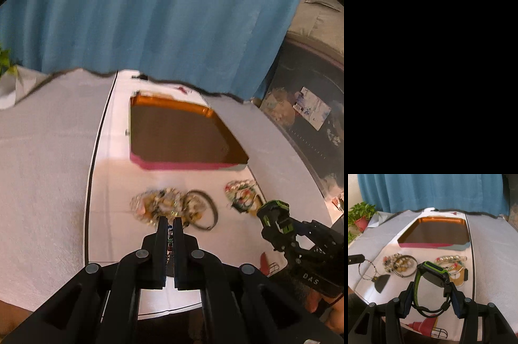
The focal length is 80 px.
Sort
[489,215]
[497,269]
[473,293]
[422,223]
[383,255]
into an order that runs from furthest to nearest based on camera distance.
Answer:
1. [489,215]
2. [422,223]
3. [383,255]
4. [497,269]
5. [473,293]

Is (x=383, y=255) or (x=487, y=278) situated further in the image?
(x=383, y=255)

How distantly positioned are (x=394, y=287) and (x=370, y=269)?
132 mm

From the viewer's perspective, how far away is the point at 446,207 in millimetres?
497

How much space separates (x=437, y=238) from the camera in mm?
295

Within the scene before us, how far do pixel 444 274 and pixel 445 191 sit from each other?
554mm

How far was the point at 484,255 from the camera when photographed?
0.210m

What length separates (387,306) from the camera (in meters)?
0.061

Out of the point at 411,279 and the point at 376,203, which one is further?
the point at 376,203

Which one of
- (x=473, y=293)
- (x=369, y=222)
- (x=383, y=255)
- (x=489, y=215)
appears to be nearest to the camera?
(x=473, y=293)

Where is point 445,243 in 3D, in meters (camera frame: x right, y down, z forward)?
(0.039, -0.052, 0.269)

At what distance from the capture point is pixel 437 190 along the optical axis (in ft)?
1.372

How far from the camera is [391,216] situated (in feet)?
2.055

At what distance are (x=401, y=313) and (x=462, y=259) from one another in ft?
0.583

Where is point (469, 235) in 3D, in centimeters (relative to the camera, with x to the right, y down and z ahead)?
(11.8, -7.7, 25.3)

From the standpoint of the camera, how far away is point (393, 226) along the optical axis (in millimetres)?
459

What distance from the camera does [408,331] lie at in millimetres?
109

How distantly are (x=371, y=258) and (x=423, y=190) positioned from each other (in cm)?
58.6

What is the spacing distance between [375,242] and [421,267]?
1.230ft

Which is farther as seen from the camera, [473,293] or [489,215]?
[489,215]

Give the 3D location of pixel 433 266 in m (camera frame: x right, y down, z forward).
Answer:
(0.001, 0.010, 0.115)

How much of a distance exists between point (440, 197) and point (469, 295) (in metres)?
0.563

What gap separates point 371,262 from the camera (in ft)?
0.806
